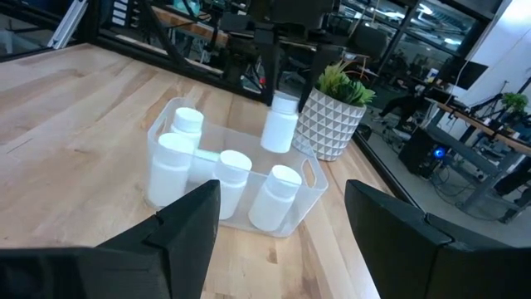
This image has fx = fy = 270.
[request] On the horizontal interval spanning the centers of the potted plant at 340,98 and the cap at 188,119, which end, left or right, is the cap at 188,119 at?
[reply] Left
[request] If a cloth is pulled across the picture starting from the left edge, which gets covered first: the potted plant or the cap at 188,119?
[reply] The cap
